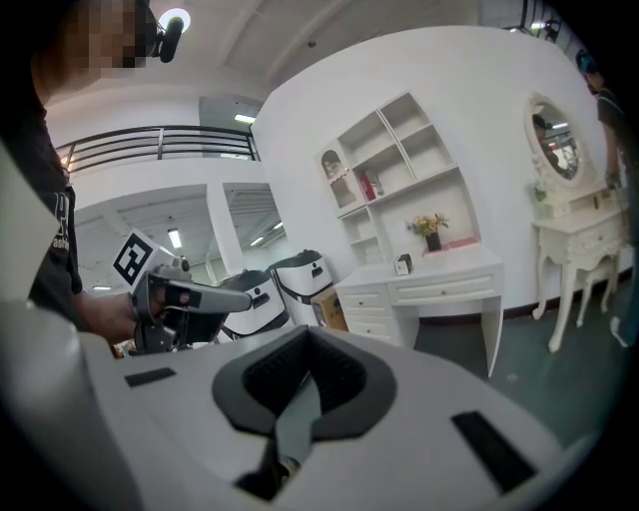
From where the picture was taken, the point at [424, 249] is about 1.1 m away.
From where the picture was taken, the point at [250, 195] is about 2.7 m away.
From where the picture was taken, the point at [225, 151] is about 2.1 m away.
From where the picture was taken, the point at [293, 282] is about 1.4 m away.
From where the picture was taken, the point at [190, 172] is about 1.5 m away.
